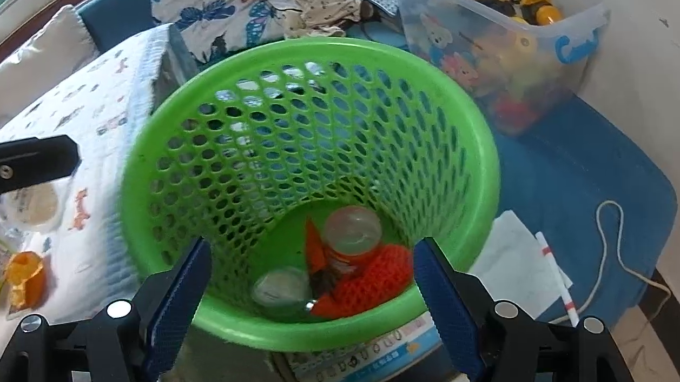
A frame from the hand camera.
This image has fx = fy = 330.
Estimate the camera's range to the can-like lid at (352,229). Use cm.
31.3 cm
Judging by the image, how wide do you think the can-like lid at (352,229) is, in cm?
5.9 cm
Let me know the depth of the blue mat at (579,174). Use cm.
44.7 cm
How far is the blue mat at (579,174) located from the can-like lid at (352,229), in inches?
17.8 in
